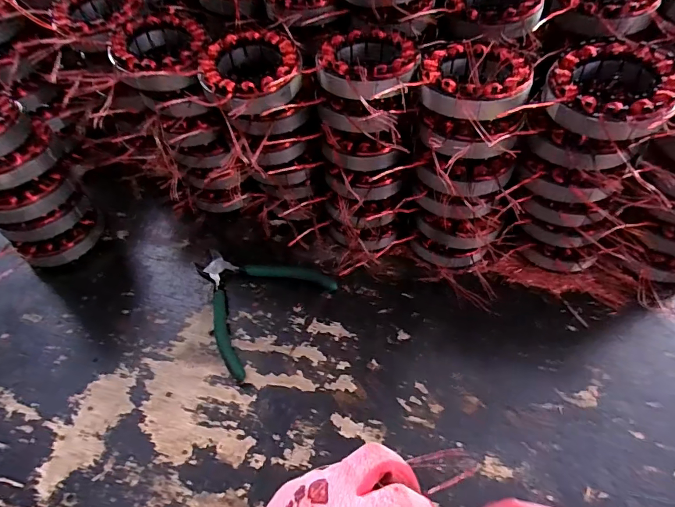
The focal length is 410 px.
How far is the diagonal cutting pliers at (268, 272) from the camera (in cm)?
42.8
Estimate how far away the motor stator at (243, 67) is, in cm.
36.1
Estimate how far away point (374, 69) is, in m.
0.338
